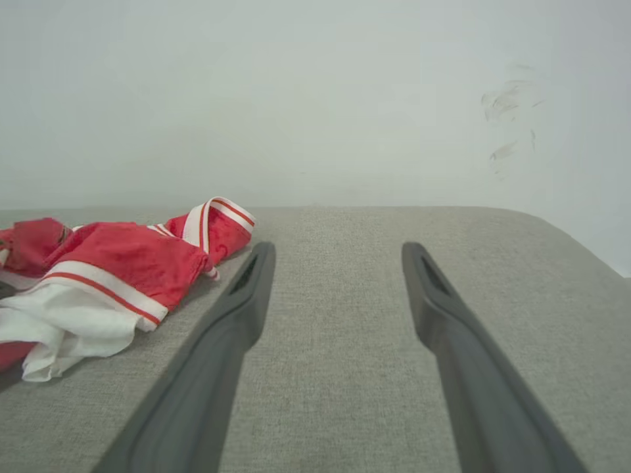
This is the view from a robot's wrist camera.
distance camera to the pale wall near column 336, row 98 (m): 0.534
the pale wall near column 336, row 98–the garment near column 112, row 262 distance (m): 0.431
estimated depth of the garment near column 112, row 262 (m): 0.233
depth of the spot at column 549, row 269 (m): 0.305
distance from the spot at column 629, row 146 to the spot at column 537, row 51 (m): 0.290
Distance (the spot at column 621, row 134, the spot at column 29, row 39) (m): 1.041
